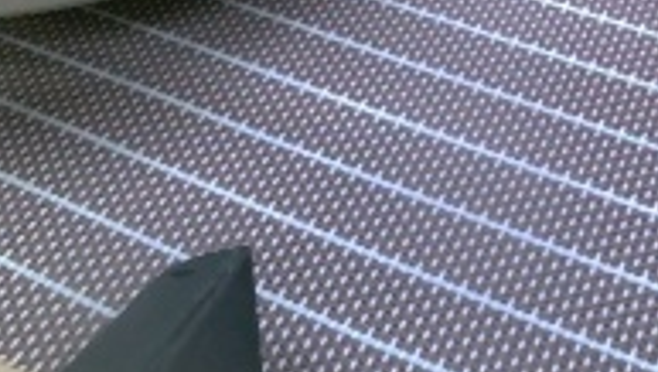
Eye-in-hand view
As for the spot at pixel (110, 22) and the spot at pixel (605, 107), the farther away is the spot at pixel (110, 22).
The camera sees the spot at pixel (482, 216) at a depth of 118 millimetres.
In camera coordinates, the spot at pixel (1, 332) has a depth of 119 millimetres.
The 3D distance between the spot at pixel (28, 114) and the spot at pixel (1, 332) comes to 43 millimetres.
The spot at pixel (151, 192) appears at a camera distance of 130 millimetres.
